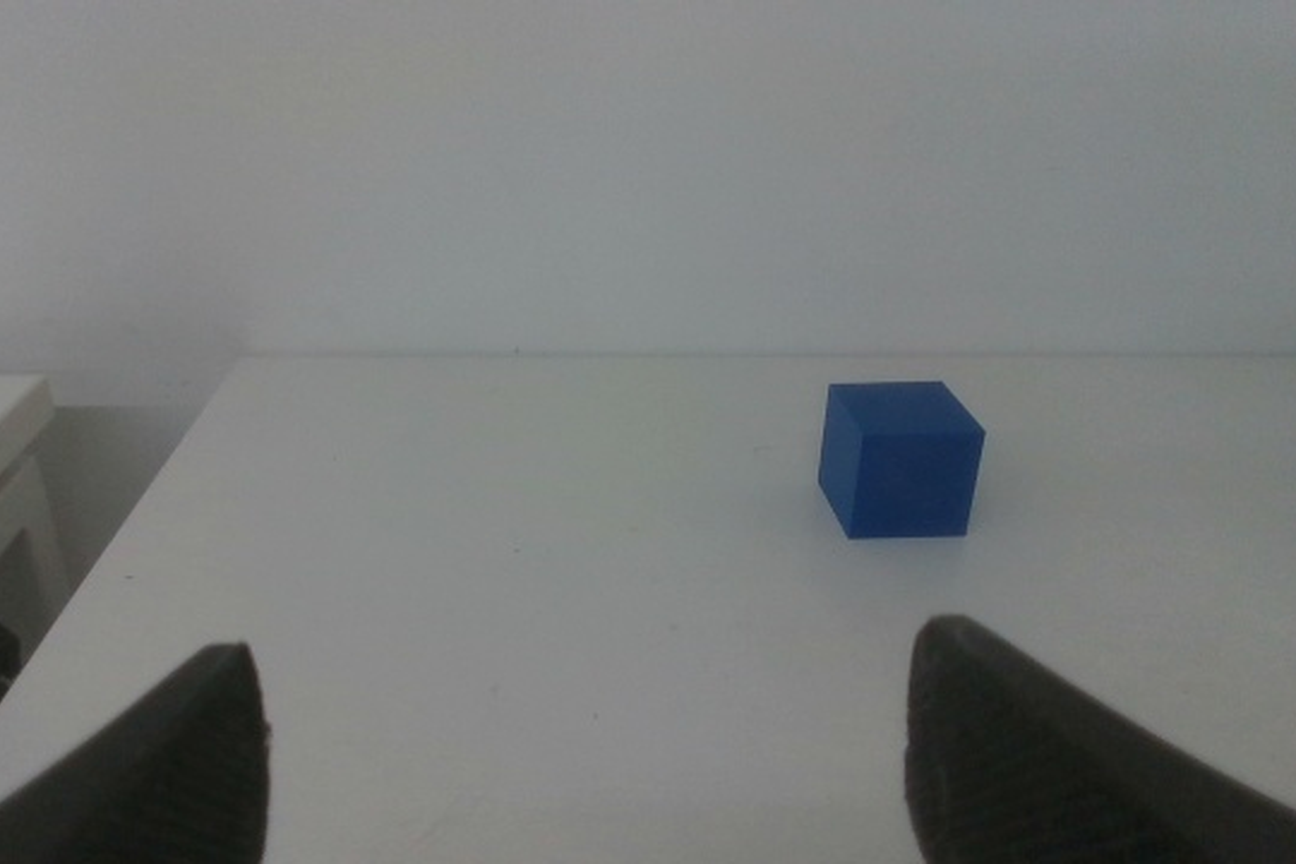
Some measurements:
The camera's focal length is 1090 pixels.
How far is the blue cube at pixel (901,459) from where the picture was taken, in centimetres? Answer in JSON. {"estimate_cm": 44.5}
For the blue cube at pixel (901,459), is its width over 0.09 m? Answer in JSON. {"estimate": false}
